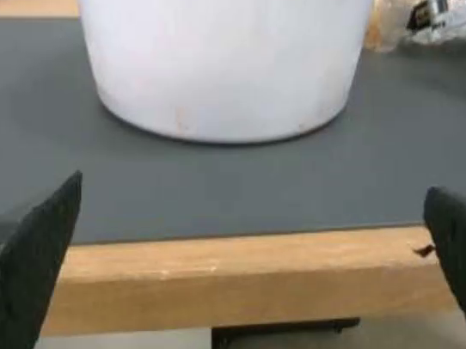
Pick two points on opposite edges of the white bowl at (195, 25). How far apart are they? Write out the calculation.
Physical size ≈ 17.6 cm
Endpoints: (83, 23), (364, 30)
Size in the image = √((364 - 83)² + (30 - 23)²) = 281 px
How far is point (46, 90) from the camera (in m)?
0.322
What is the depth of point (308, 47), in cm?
23.3
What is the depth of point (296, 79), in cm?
24.1
